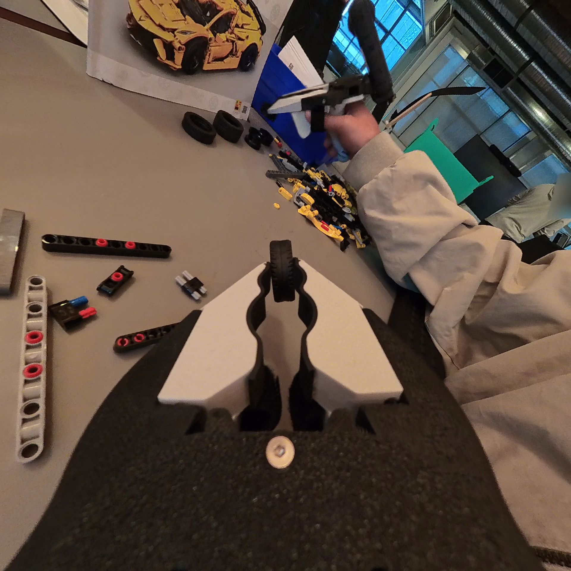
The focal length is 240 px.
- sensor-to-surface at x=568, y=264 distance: 30.0cm
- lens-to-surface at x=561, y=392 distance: 22.6cm
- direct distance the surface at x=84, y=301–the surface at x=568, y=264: 49.7cm
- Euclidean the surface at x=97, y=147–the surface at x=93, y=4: 13.6cm
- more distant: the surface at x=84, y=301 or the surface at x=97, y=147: the surface at x=97, y=147
